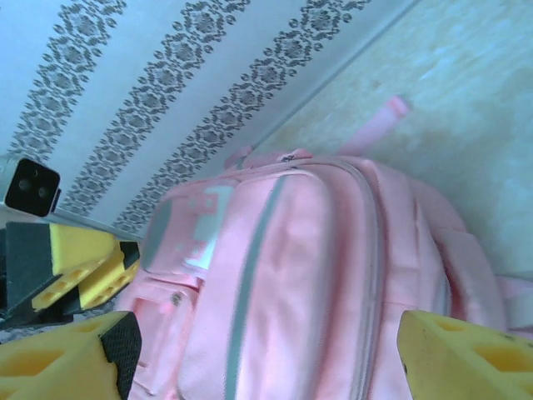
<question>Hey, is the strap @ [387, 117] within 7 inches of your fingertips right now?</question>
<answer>No</answer>
